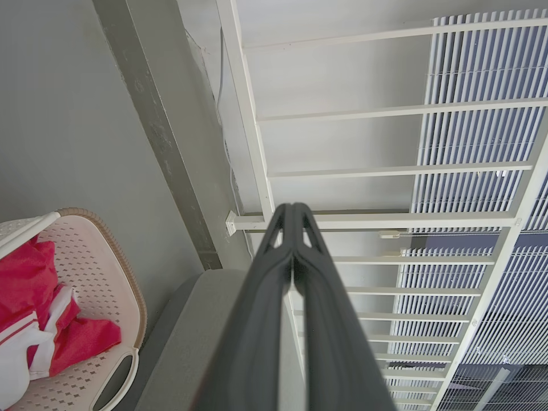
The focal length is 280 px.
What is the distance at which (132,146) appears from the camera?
2.229ft

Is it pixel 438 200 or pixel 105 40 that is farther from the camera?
pixel 438 200

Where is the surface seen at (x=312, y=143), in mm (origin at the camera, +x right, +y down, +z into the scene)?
(151, -243, 1087)

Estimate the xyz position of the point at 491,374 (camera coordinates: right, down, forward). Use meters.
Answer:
(1.265, 0.991, 1.558)

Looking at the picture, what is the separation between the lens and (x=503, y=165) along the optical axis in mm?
780

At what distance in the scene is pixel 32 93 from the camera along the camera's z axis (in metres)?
0.452

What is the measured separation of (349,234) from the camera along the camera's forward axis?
1.232 metres

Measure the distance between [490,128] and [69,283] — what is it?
1095mm

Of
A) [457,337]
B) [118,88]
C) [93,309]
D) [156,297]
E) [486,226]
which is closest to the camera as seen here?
[93,309]

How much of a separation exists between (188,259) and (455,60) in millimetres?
976

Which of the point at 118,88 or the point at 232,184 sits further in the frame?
the point at 232,184

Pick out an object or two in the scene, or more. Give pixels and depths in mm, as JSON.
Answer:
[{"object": "basket", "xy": [105, 268], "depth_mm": 473}]

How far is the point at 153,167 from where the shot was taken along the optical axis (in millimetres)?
754

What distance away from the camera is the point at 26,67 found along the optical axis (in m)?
0.440

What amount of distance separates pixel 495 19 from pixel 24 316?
3.741ft

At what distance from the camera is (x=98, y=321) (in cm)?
48.1

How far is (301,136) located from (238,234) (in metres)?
0.478

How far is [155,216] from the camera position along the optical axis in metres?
0.761
